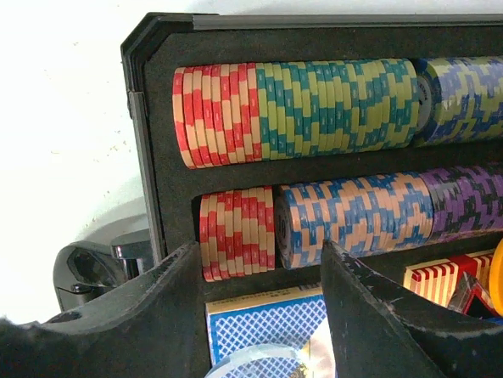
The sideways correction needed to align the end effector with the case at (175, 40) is 32 millimetres to the left.
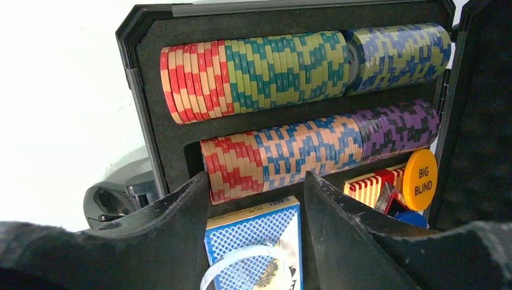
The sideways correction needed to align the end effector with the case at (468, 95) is 158 millimetres to the right.
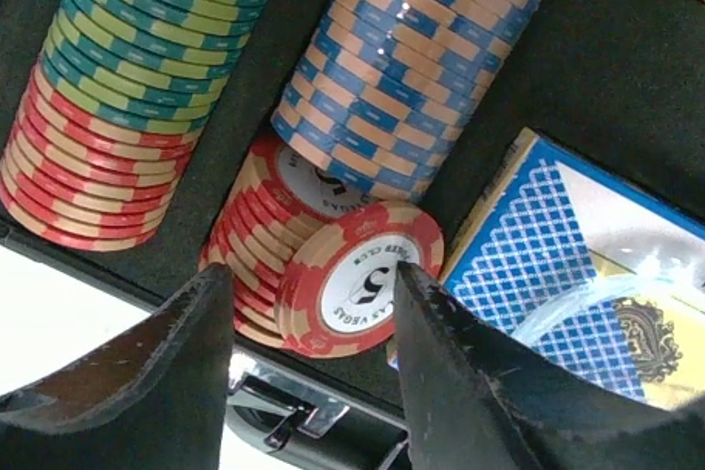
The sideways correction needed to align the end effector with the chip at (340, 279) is 6 millimetres to the right.
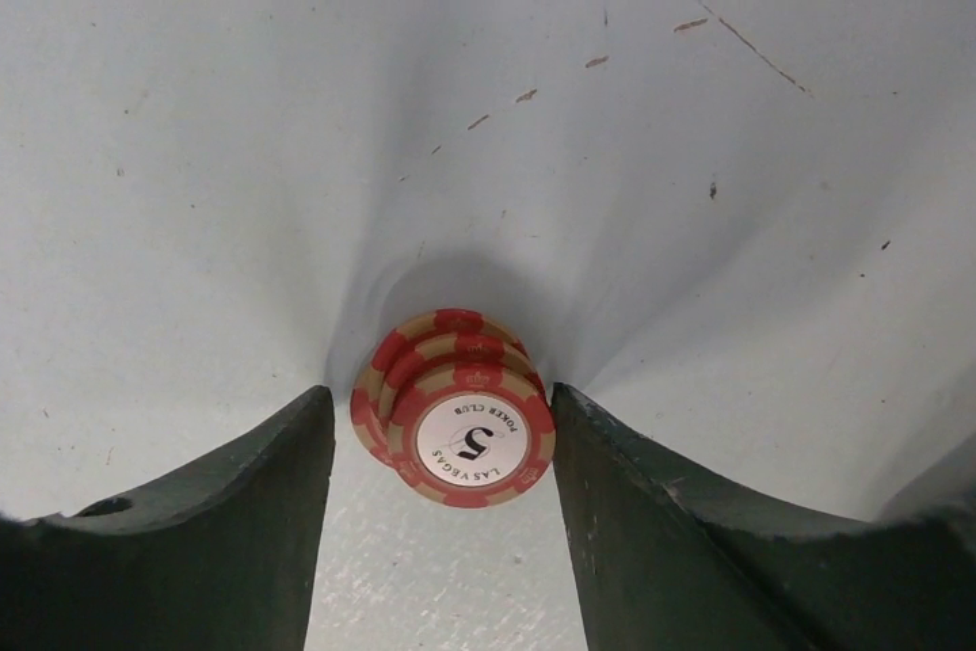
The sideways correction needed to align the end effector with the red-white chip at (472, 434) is 7 millimetres to the right.
